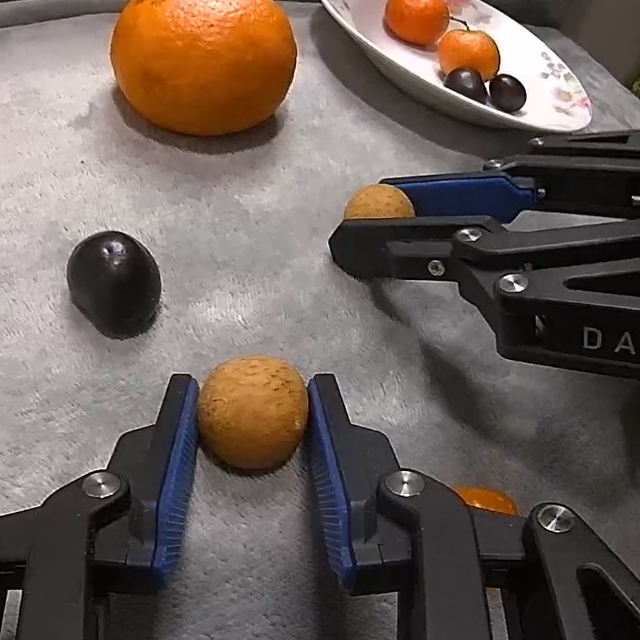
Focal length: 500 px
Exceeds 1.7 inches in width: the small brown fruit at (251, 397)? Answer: no
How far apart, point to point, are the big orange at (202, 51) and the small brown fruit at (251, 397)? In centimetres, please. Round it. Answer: 11 centimetres
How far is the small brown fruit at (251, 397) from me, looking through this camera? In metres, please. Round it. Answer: 0.10 metres
